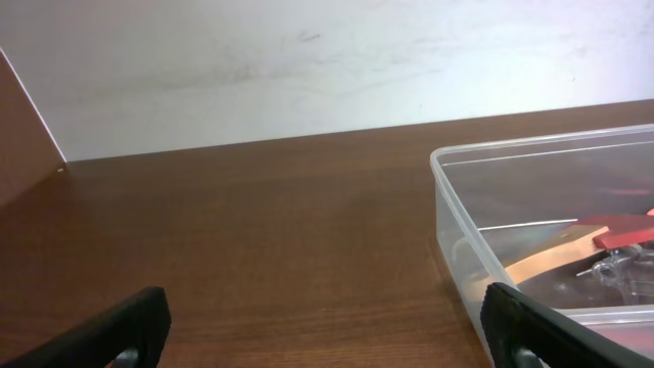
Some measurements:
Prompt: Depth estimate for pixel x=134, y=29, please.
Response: Approx. 53 centimetres.

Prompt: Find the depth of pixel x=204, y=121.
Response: Approx. 61 centimetres.

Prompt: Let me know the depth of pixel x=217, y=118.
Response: Approx. 60 centimetres.

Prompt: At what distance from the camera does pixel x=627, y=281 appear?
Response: Approx. 27 centimetres.

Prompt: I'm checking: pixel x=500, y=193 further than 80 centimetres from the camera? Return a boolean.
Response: False

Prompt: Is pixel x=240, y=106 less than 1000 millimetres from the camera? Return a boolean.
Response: True

